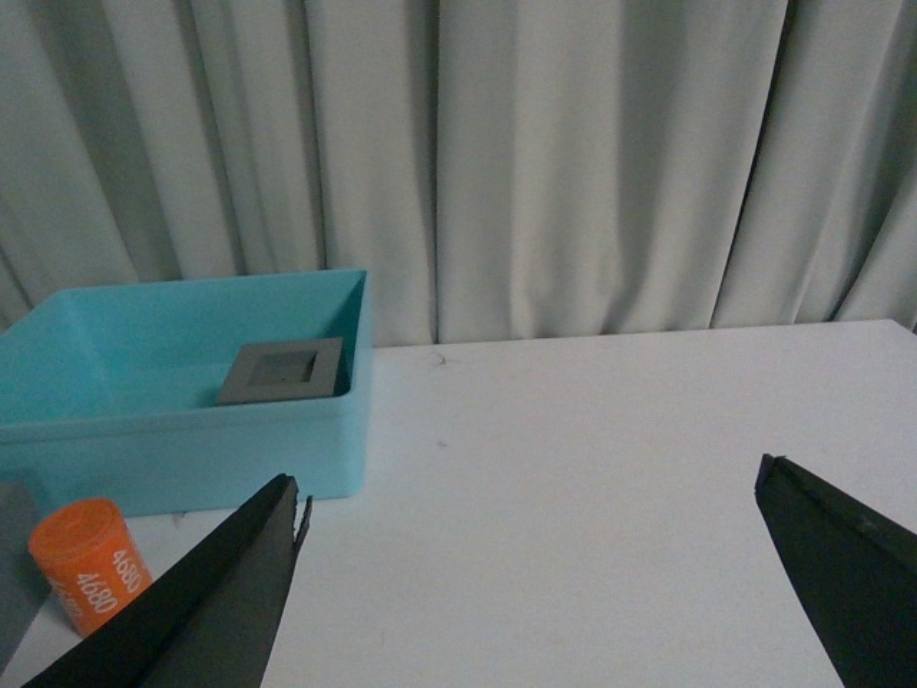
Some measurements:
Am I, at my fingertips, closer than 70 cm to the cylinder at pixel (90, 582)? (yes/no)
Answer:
Yes
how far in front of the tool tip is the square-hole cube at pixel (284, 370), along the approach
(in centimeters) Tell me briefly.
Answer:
About 33.0 cm along the axis.
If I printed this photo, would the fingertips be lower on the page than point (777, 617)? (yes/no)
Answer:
No.
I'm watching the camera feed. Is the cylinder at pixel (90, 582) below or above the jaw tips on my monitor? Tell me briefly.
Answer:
In the photo, the cylinder at pixel (90, 582) is below the jaw tips.
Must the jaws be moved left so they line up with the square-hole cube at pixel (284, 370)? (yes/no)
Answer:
Yes
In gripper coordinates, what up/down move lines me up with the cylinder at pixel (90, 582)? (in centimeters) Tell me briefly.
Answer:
Move 21.4 cm down.
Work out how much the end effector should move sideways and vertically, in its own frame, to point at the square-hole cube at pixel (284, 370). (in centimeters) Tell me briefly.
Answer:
Go 15.6 cm to the left and 18.4 cm down.
